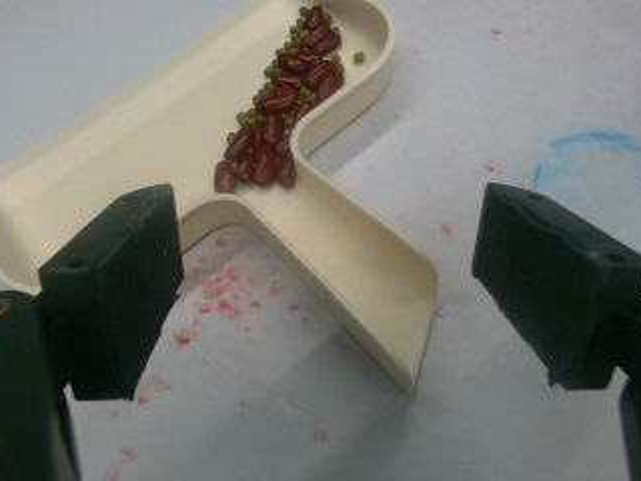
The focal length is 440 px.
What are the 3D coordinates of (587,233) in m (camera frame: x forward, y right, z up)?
(0.081, 0.049, 0.001)

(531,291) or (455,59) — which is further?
(455,59)

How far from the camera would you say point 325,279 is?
0.418 feet

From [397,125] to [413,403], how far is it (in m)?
0.101

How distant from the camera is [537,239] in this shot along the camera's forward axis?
0.282 feet

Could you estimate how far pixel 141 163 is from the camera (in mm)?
178

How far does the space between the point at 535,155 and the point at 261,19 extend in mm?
144

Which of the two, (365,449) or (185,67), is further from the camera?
(185,67)

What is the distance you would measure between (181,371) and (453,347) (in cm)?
8.2

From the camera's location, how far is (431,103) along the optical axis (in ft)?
0.559

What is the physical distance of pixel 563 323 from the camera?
81 mm

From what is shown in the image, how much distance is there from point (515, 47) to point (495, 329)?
0.120 m

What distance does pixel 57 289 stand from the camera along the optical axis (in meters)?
0.068

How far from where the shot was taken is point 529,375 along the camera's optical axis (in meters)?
0.119

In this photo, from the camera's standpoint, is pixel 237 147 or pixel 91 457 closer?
pixel 91 457

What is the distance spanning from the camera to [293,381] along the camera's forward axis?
0.126m

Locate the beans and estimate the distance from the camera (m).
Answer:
(283, 91), 0.177 m

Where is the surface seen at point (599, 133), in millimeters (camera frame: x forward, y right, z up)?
(153, 97, 37)
